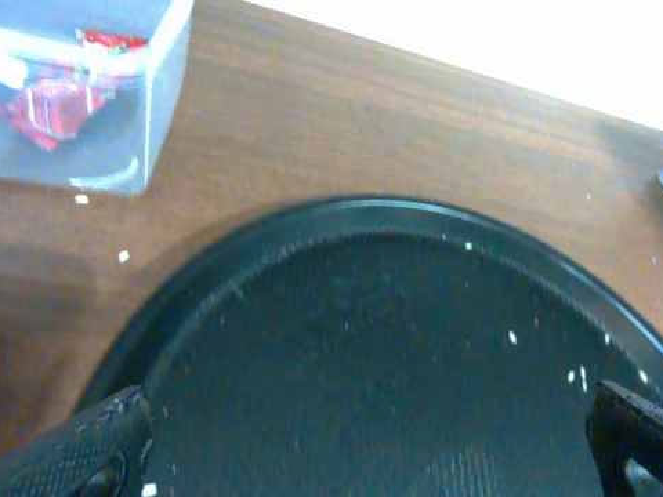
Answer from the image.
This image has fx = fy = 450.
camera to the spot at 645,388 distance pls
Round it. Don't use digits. Eleven inches
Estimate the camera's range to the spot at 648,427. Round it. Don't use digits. Three inches
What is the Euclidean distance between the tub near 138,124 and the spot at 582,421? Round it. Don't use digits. Twelve inches
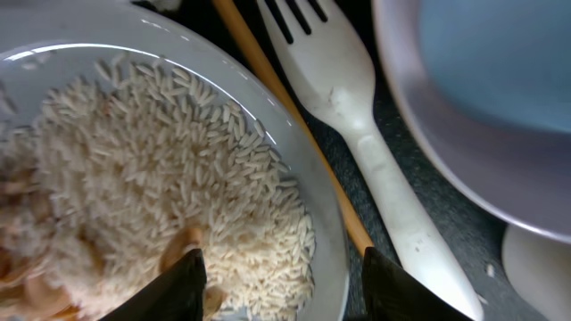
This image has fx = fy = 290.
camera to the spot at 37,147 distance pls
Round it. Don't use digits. Four inches
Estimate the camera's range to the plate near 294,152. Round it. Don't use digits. Four inches
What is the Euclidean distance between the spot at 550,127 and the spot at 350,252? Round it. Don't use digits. Three inches
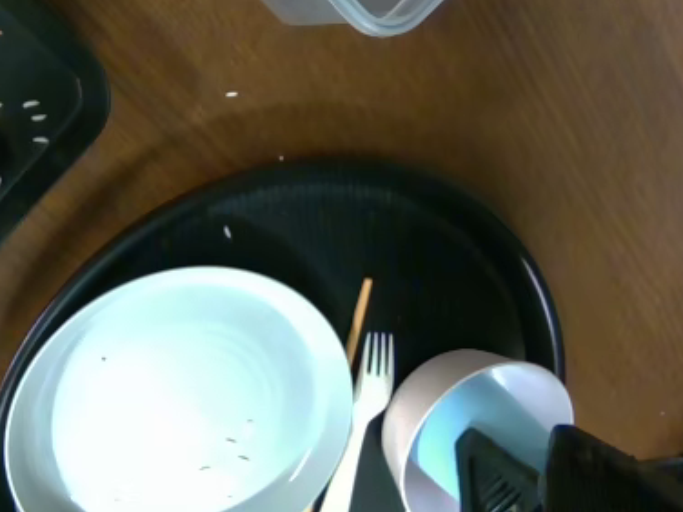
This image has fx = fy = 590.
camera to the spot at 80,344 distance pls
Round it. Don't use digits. Eleven inches
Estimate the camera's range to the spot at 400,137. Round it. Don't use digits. Thirteen inches
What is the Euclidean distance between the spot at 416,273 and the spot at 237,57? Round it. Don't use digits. Six inches
